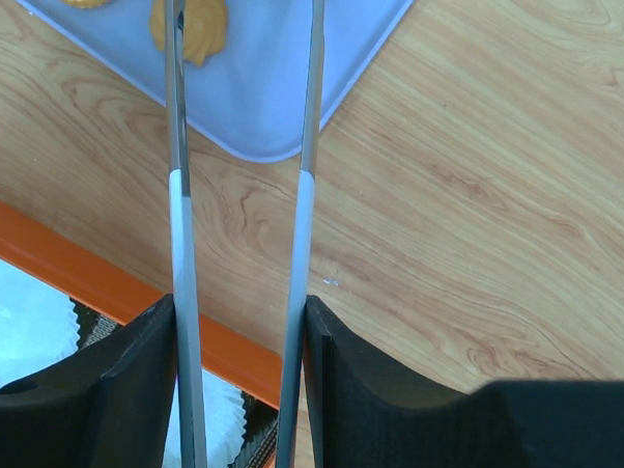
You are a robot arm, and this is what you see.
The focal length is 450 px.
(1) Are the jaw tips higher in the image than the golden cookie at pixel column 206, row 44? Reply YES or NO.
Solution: NO
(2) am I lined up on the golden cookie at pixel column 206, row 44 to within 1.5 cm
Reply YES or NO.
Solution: NO
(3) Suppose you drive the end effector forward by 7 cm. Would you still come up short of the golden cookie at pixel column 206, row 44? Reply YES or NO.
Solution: YES
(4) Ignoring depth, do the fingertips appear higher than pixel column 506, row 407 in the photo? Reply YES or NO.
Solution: YES
